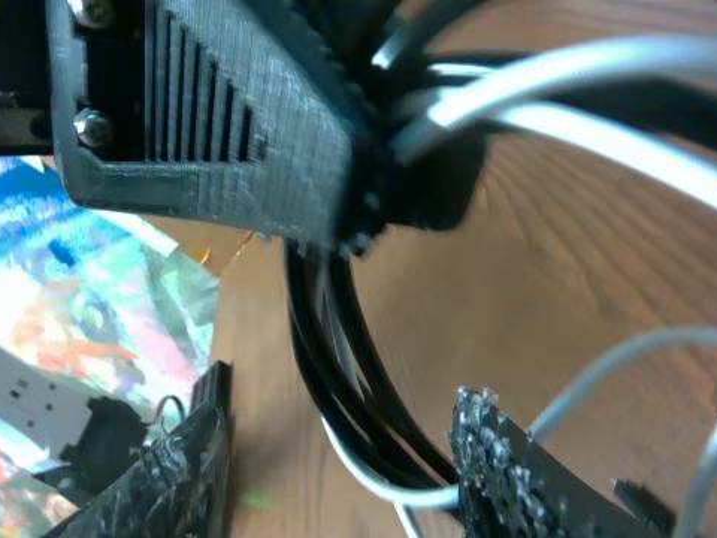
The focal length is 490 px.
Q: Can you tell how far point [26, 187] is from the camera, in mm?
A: approximately 863 mm
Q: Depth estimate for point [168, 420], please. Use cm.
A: approximately 53.3 cm
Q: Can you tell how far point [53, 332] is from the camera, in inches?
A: approximately 39.9 in
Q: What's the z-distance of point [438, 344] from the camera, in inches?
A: approximately 15.2 in
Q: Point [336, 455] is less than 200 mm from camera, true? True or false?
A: false
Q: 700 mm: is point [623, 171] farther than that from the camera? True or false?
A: false
